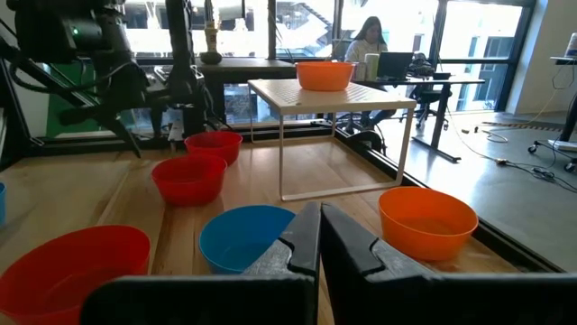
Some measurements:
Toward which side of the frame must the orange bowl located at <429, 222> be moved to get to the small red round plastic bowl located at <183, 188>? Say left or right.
left
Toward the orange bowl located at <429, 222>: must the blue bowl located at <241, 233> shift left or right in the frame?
right
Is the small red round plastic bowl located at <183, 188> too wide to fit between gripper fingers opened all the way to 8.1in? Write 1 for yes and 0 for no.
0
